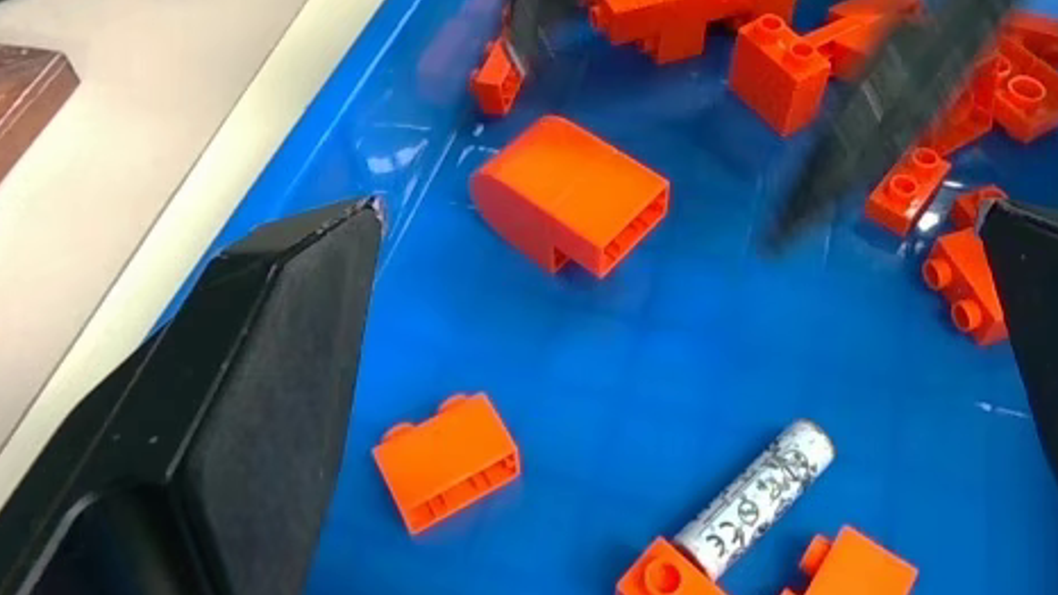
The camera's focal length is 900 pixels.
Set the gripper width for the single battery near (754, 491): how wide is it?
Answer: 1.2 cm
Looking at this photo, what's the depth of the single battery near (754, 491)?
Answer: 20.0 cm
